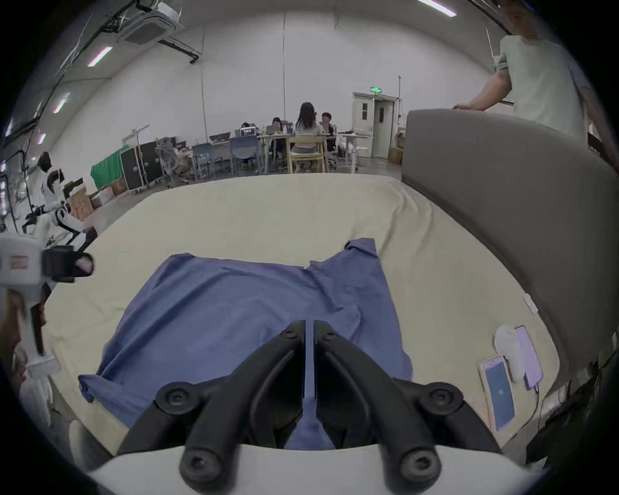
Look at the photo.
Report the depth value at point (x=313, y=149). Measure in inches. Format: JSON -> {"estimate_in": 101.5}
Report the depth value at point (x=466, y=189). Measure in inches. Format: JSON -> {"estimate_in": 22.3}
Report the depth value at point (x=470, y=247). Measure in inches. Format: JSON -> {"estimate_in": 19.1}
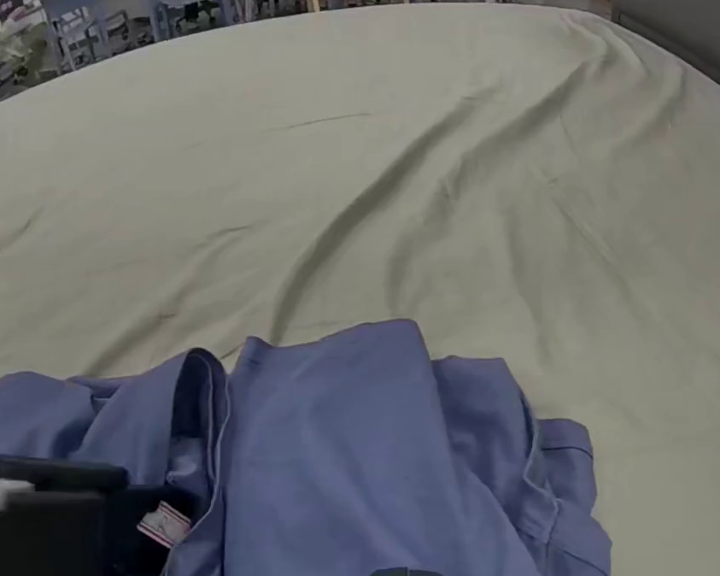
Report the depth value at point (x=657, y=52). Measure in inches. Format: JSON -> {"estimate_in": 31.3}
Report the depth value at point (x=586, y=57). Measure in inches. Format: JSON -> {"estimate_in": 28.6}
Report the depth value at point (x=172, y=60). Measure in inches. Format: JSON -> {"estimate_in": 38.9}
